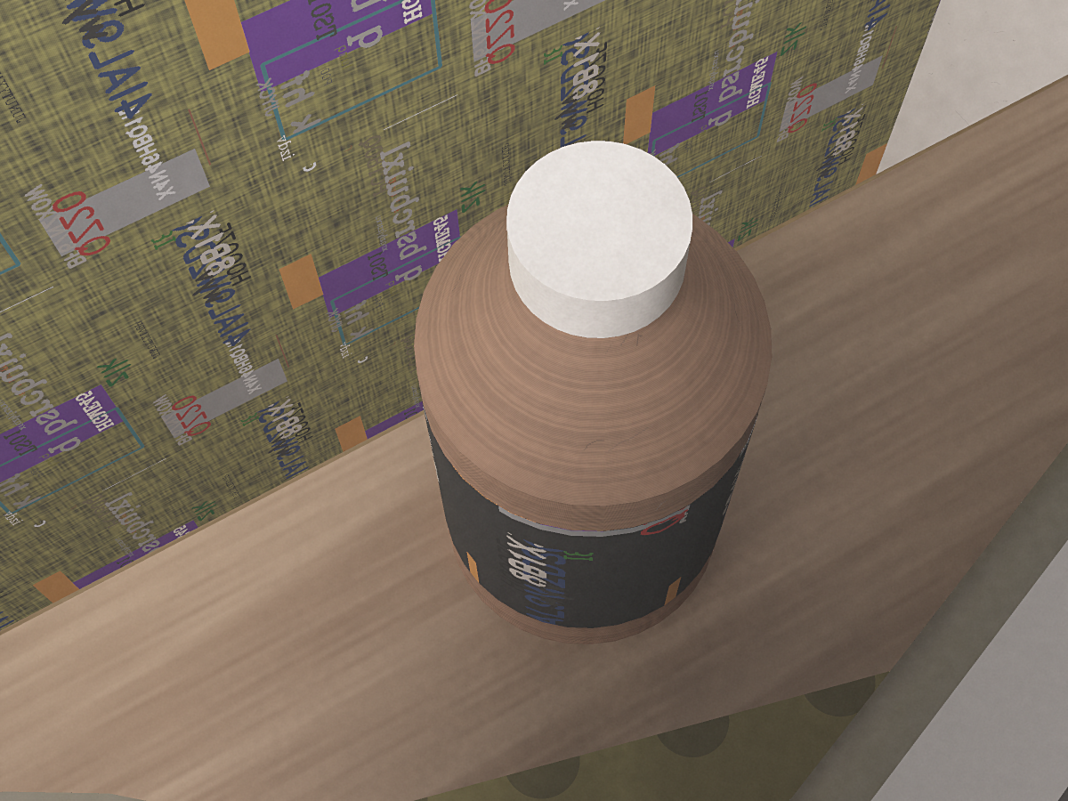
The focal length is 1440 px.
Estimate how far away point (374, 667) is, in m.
0.344
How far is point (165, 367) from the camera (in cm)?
60.5
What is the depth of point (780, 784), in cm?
33.1
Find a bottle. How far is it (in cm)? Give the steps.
Position in the image: (590, 393)
Edge pixels: (415, 336), (748, 445)
Span in pixels = sqrt((748 - 415)^2 + (445 - 336)^2) = 350 px
True span ≈ 6.5 cm
Depth = focal length * true span / span in pixels = 1440 * 6.5 / 350 = 26.7 cm
